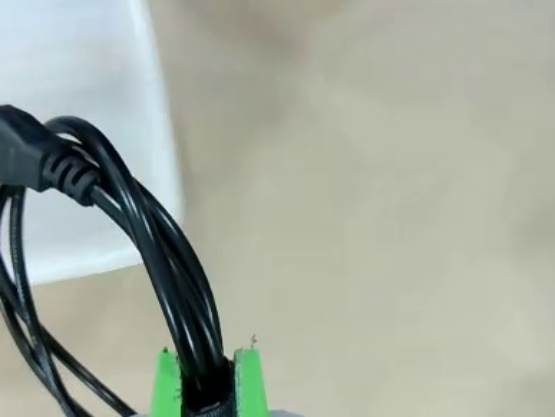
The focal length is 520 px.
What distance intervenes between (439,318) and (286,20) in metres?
0.301

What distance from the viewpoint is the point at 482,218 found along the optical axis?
466 millimetres

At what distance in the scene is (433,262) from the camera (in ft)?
1.488

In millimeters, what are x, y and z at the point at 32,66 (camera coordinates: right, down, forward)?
(-203, -124, 396)

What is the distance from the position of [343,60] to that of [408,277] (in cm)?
20.0

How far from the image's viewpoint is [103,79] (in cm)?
40.9

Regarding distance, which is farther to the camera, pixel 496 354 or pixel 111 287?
pixel 496 354

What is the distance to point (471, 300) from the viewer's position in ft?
1.499

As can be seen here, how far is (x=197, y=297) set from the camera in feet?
0.451

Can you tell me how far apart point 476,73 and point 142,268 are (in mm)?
365

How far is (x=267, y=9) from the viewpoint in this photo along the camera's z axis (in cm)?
45.1

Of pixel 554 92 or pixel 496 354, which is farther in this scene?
pixel 554 92

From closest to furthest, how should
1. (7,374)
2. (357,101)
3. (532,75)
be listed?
(7,374) → (357,101) → (532,75)

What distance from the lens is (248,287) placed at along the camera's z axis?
0.424 m

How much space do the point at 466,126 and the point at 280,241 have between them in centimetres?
21.2

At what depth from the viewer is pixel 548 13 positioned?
0.508 meters

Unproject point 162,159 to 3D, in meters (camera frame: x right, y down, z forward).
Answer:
(-0.069, -0.030, 0.308)
